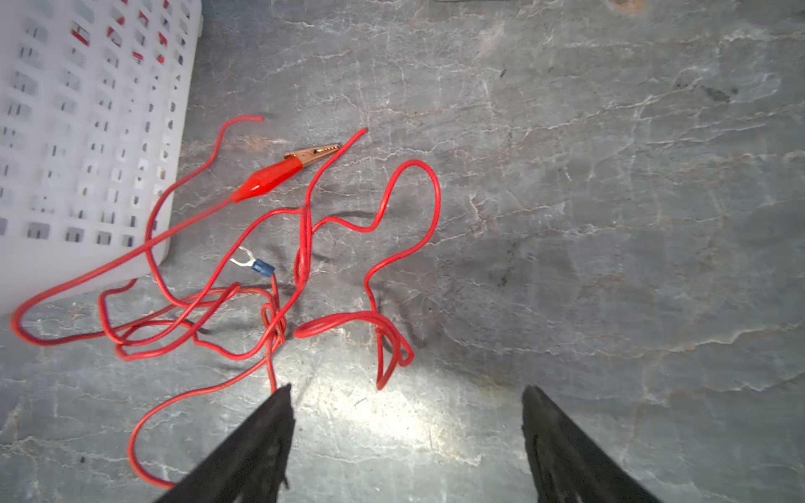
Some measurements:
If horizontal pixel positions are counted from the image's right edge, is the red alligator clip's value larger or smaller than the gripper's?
larger
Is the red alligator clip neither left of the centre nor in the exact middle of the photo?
no
